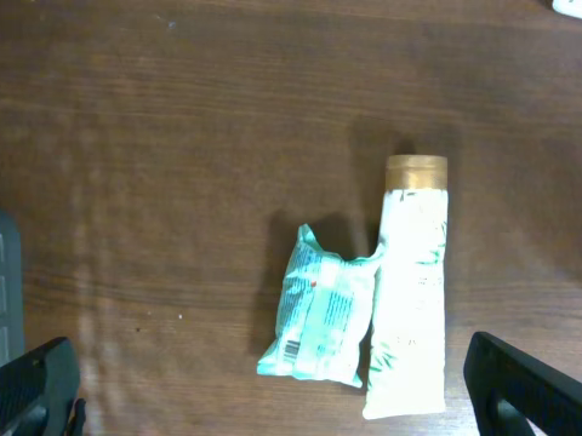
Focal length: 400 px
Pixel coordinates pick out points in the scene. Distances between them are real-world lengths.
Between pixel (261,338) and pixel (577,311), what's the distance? 28.4 cm
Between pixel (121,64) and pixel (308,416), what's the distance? 34.6 cm
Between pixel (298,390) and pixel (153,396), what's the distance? 12.3 cm
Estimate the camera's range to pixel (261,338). 33.5 cm
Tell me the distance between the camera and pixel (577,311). 36.0 cm
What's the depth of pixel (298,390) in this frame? 33.5 cm
